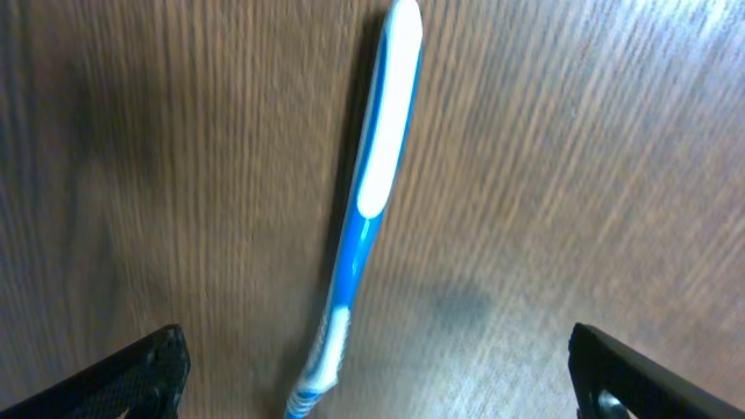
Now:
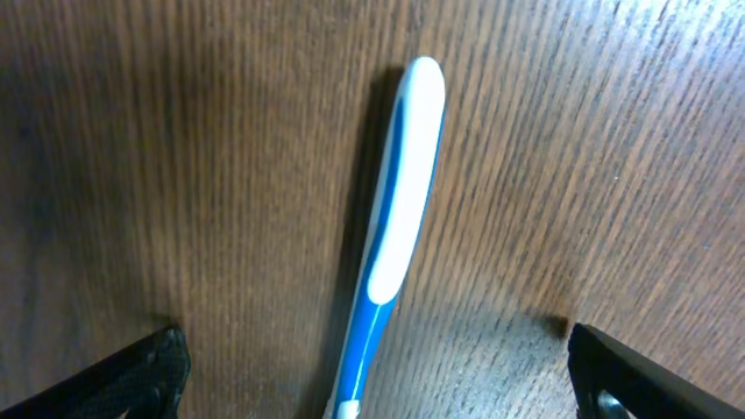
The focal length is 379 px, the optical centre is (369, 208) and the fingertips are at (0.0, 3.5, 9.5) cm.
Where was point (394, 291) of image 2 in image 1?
[379, 206]
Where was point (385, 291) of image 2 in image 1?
[372, 205]
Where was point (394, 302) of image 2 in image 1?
[379, 218]
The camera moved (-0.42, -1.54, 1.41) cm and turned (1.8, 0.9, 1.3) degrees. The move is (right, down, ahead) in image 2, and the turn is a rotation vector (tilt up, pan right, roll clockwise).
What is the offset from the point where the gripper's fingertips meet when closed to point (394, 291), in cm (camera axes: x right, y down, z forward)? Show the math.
In image 1: (379, 206)
Lens distortion: small
Corrected for the turn = (379, 206) rotated by (-1.8, -0.9, -1.3) degrees = (373, 218)
Shift in y = 218 − 291 = -73 px
Pixels from centre = 218 − 208 = 10 px
Depth = (focal length × move down − pixels from centre × move ahead) / shift = (379 × (-1.54) − 10 × 1.41) / (-73) = (-583.66 − 14.1) / (-73) = -597.76 / (-73) = 8.2 cm
Right of the camera = (x − centre x) × depth / focal length = (394 − 369) × 8.2 / 379 = 0.5 cm
Down from the camera = (y − centre y) × depth / focal length = (291 − 208) × 8.2 / 379 = 1.8 cm
Offset = (right, down, depth) − fingertips = (0.5, 1.8, 8.2) − (0.0, 3.5, 9.5) = (0.5, -1.7, -1.3) cm
Would closing now pinch that exact spot? no
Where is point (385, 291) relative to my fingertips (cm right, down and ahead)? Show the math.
In image 1: (372, 205)
Lens distortion: small
Corrected for the turn = (372, 205) rotated by (-1.8, -0.9, -1.3) degrees = (366, 217)
Shift in y = 217 − 291 = -74 px
Pixels from centre = 217 − 208 = 9 px
Depth = (focal length × move down − pixels from centre × move ahead) / shift = (379 × (-1.54) − 9 × 1.41) / (-74) = (-583.66 − 12.69) / (-74) = -596.35 / (-74) = 8.1 cm
Right of the camera = (x − centre x) × depth / focal length = (385 − 369) × 8.1 / 379 = 0.3 cm
Down from the camera = (y − centre y) × depth / focal length = (291 − 208) × 8.1 / 379 = 1.8 cm
Offset = (right, down, depth) − fingertips = (0.3, 1.8, 8.1) − (0.0, 3.5, 9.5) = (0.3, -1.7, -1.4) cm
Would closing now pinch that exact spot? no
